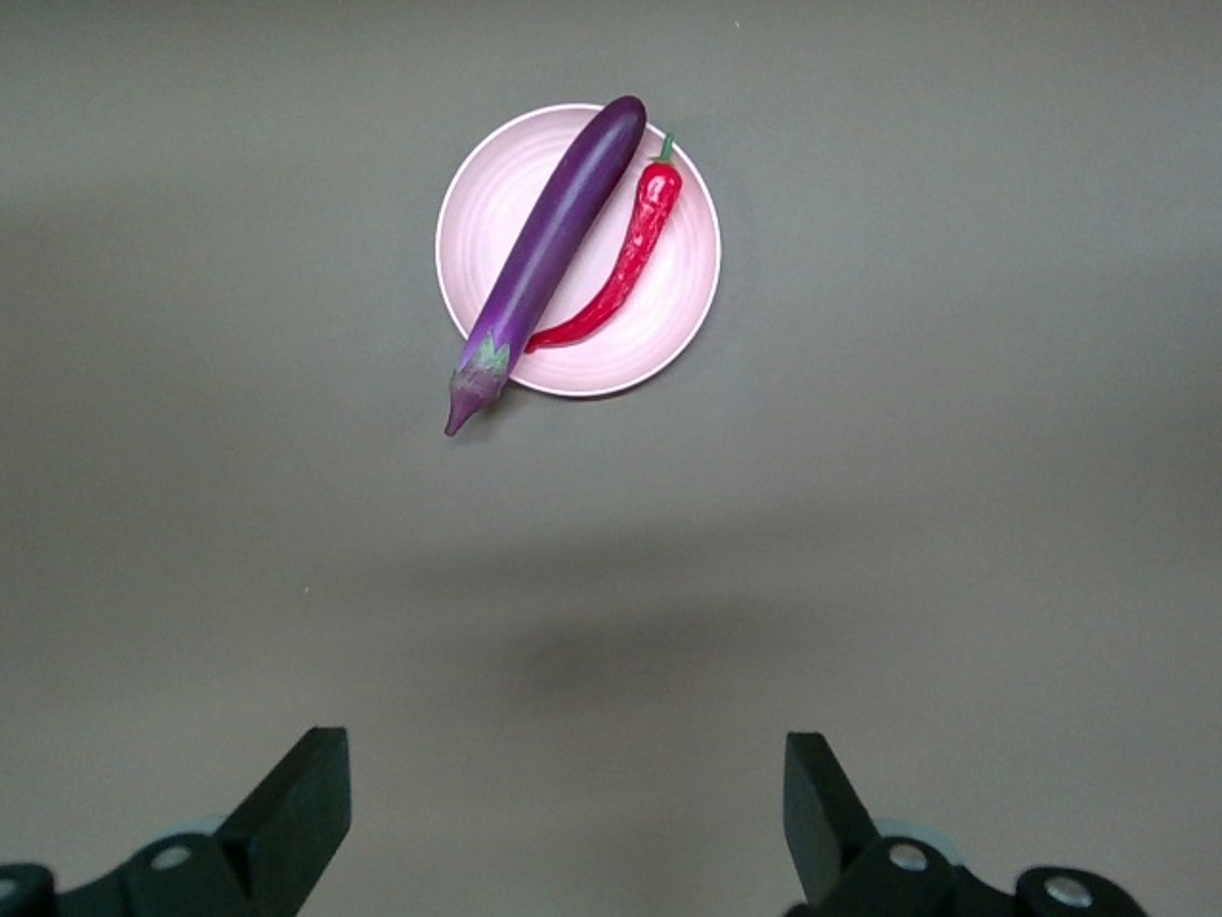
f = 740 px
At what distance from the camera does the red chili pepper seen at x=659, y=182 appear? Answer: 49.3 centimeters
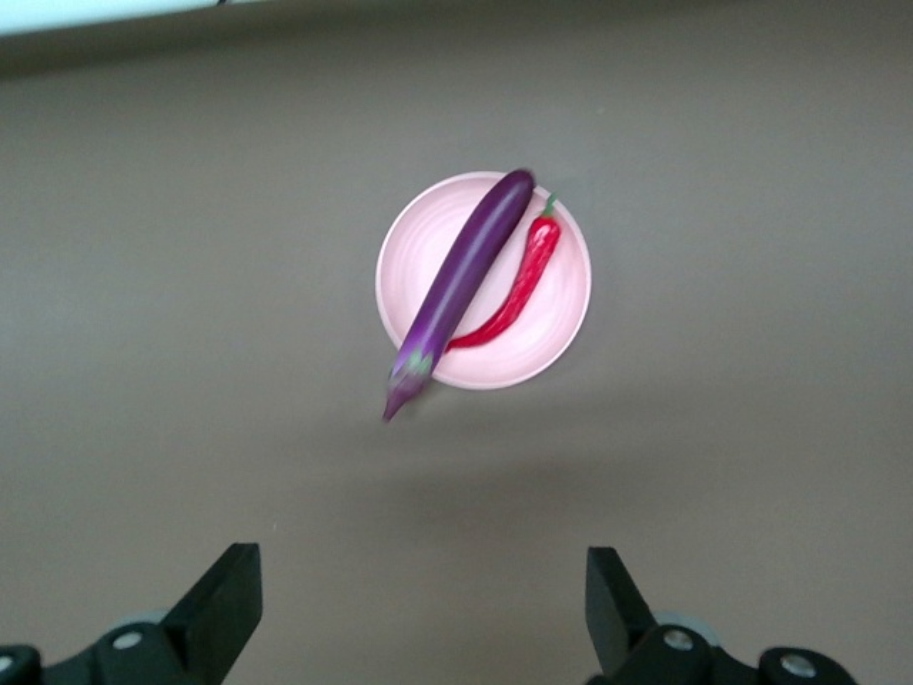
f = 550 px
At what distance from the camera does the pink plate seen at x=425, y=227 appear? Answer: 52.2 centimeters
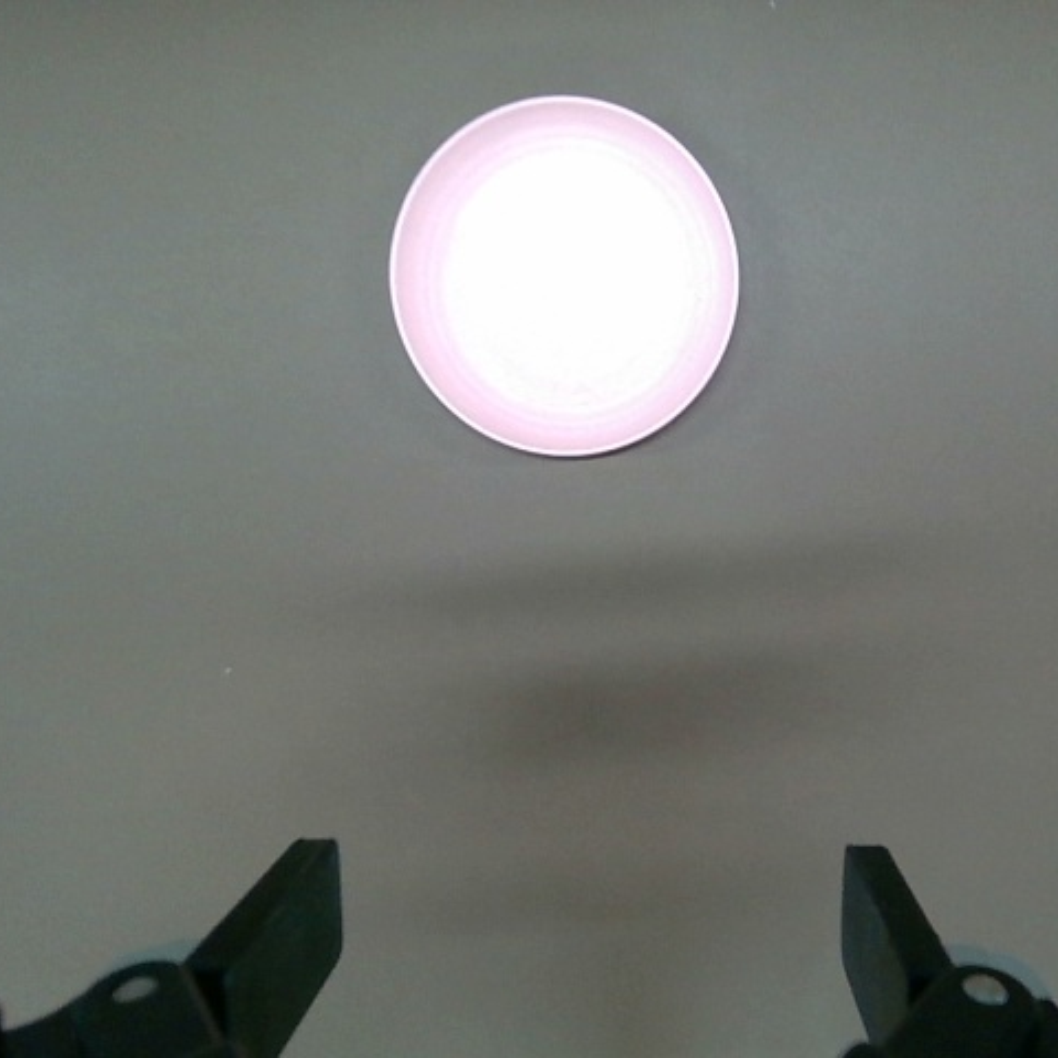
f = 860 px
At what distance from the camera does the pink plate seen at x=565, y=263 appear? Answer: 49.5 centimeters
